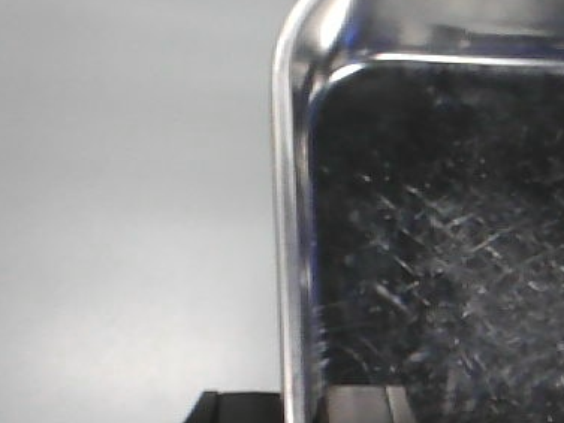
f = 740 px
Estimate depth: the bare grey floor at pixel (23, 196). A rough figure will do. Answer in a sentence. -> It's roughly 1250mm from the lens.
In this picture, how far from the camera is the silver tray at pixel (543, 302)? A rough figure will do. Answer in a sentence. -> The camera is 159mm from the silver tray at pixel (543, 302).
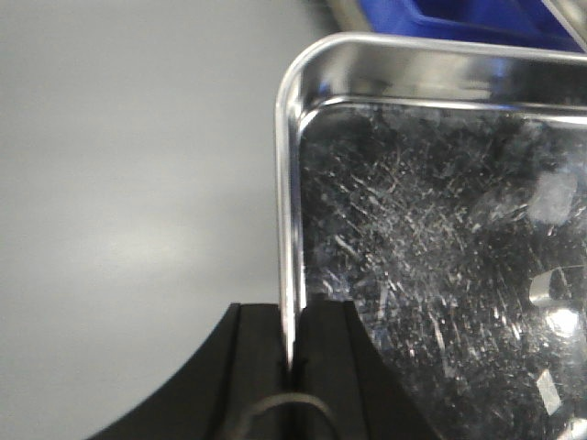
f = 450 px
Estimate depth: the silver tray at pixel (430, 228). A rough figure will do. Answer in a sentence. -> It's roughly 160mm from the lens.
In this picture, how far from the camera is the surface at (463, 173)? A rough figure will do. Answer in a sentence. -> The camera is 167mm from the surface at (463, 173).
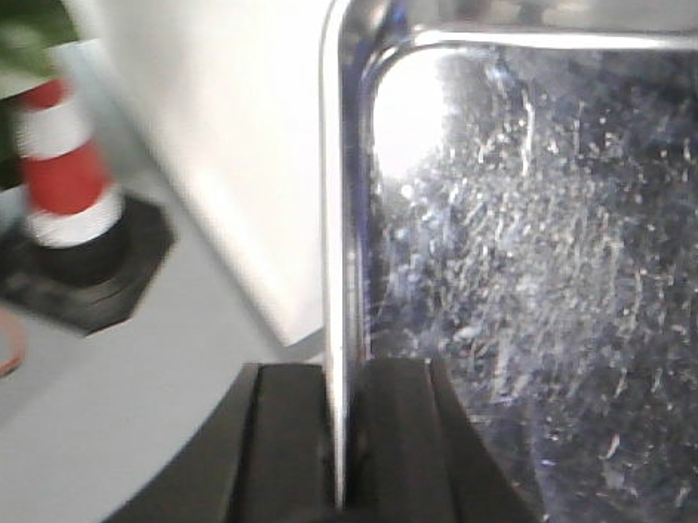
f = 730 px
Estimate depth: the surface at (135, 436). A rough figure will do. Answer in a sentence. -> It's roughly 1072mm from the lens.
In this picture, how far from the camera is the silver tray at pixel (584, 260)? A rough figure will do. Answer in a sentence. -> The camera is 162mm from the silver tray at pixel (584, 260).
